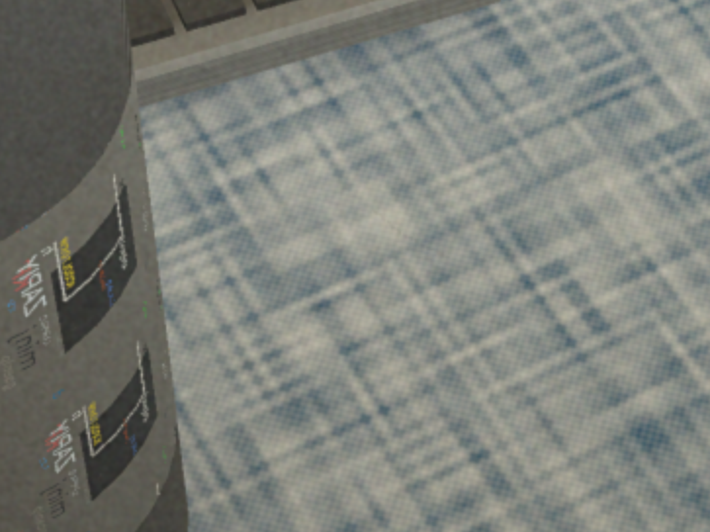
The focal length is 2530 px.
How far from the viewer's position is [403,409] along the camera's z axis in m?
0.59

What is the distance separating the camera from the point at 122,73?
43.5 cm

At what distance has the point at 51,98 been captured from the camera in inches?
16.11

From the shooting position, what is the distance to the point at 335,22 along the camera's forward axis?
0.64 meters

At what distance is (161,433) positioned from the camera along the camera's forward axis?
517 mm

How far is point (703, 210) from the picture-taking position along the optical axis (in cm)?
62.1
